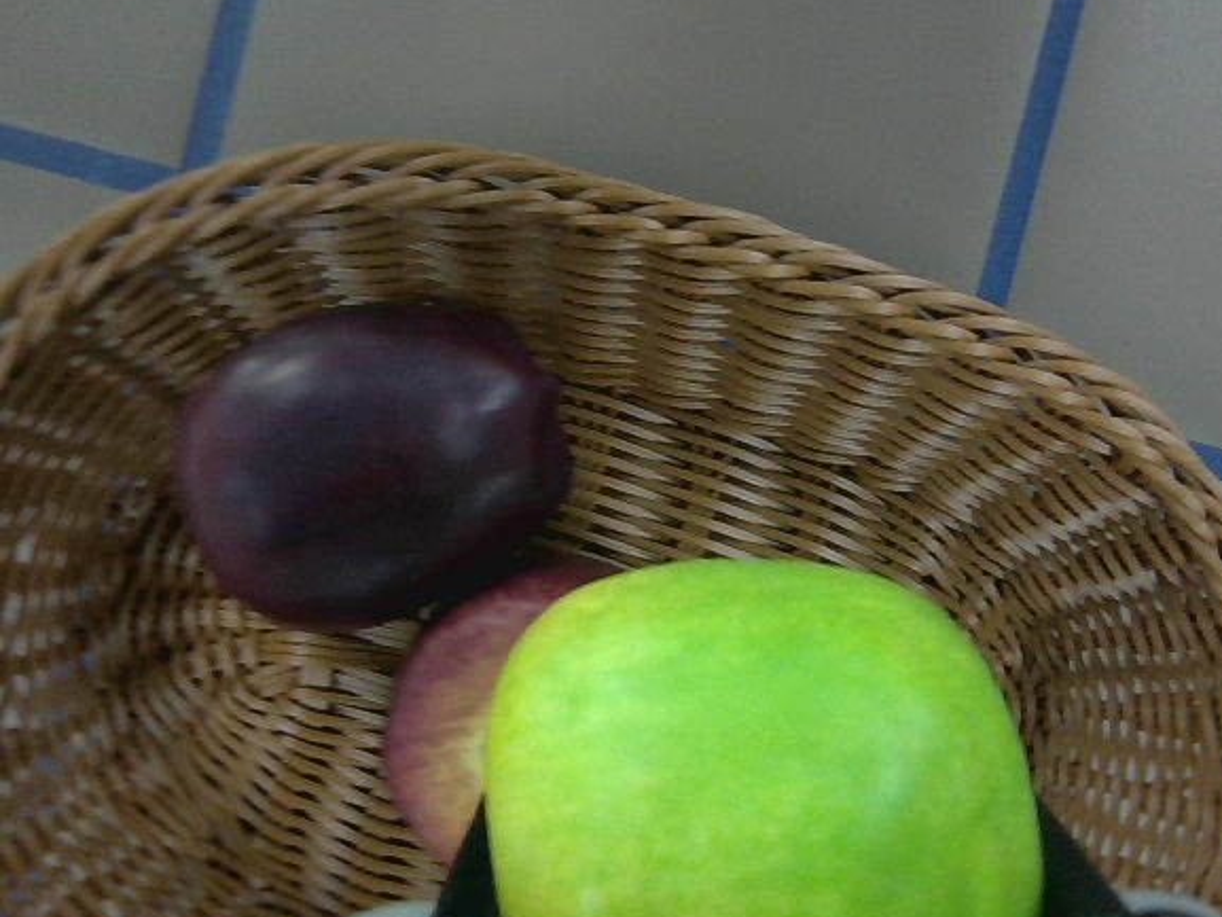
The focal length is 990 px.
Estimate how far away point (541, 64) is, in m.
0.287
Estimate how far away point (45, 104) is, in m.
0.275
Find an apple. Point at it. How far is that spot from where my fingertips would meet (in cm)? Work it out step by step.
Where the fingertips would meet: pixel (754, 829), depth: about 16.0 cm
Apple: pixel (755, 761), depth: about 11.7 cm
Forward = object depth - fingertip depth = 11.7 - 16.0 = -4.3 cm
Right of the fingertips: about -0.3 cm
Down from the fingertips: about -2.4 cm
Distance = sqrt(forward^2 + right^2 + down^2) = sqrt((-4.3)^2 + (-0.3)^2 + (-2.4)^2) = 4.9 cm
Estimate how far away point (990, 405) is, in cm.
24.9
